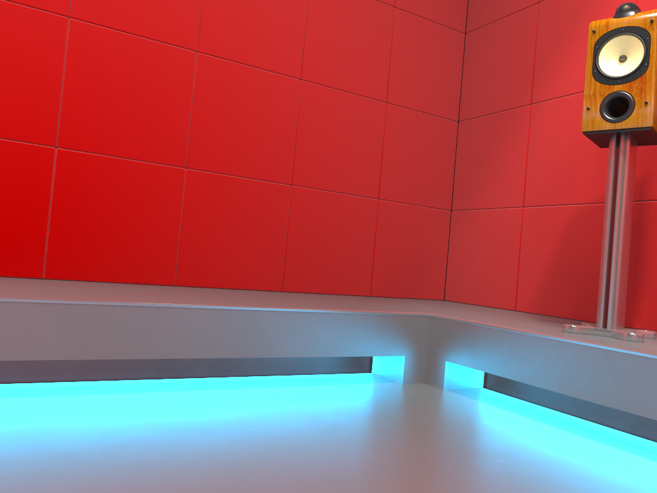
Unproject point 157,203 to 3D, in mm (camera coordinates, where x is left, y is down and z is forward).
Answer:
(706, -179, 2349)

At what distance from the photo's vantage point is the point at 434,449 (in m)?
1.30

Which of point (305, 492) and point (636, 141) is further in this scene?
point (636, 141)

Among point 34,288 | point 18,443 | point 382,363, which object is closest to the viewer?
point 18,443

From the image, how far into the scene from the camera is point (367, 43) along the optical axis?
286 cm

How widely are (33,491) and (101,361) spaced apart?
80 centimetres

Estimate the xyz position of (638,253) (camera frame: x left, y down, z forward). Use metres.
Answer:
(-1.21, 0.03, 2.23)

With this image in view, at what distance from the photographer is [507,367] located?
68.5 inches

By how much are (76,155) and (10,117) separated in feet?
0.82

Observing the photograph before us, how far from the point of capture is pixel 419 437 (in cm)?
139

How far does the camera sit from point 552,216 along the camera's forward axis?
2589 mm

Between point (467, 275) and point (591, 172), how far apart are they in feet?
2.76

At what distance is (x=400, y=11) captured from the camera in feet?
9.72

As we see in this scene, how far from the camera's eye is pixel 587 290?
94.7 inches

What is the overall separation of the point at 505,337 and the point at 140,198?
4.93 feet

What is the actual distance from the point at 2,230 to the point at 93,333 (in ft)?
2.84

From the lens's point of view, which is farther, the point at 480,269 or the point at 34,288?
the point at 480,269

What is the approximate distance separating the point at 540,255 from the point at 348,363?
1.11 m

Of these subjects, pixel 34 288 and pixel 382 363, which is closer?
pixel 34 288

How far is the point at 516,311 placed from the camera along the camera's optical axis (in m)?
2.70

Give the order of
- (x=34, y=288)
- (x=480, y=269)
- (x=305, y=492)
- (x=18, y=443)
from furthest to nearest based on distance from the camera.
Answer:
(x=480, y=269), (x=34, y=288), (x=18, y=443), (x=305, y=492)

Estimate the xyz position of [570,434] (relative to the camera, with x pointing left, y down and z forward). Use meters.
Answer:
(-0.65, 0.51, 1.53)

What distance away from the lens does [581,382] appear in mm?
1521
